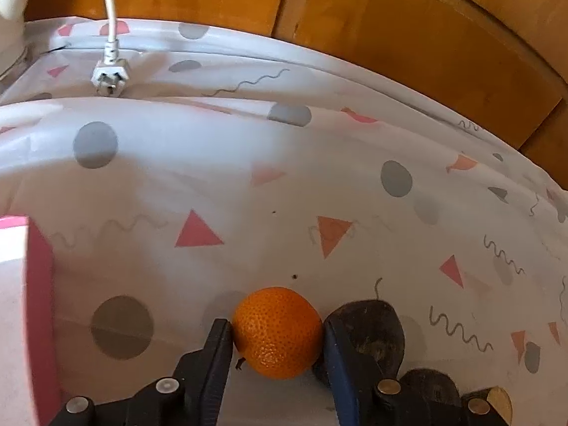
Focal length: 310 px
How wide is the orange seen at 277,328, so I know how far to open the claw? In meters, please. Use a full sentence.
From the image, the width of the orange seen at 277,328 is estimated at 0.033 m.
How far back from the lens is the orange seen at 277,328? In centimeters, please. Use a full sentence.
The distance between the lens and the orange seen at 277,328 is 10.9 cm.
